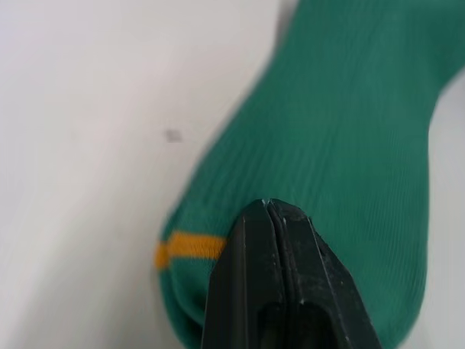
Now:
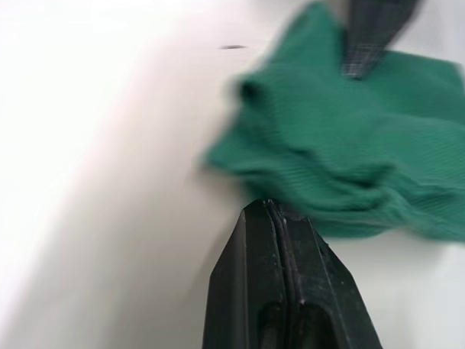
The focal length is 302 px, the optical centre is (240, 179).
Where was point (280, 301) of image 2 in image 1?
on the gripper
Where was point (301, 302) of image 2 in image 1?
on the gripper
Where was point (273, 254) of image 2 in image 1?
on the gripper
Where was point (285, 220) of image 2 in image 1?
on the gripper
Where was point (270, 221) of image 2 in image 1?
on the gripper
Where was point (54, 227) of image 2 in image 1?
out of view
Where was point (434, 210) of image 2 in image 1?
hidden
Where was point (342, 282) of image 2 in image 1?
on the gripper
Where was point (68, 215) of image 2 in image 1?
out of view
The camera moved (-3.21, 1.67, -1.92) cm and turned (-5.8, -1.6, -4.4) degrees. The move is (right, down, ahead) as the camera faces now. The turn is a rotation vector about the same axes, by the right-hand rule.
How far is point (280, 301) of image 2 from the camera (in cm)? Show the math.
Match in image 1: it moves with the camera, so can't triangulate
Depth by eye ~ 5.7 cm
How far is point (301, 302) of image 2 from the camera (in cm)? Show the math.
Match in image 1: it moves with the camera, so can't triangulate
Depth by eye ~ 5.6 cm
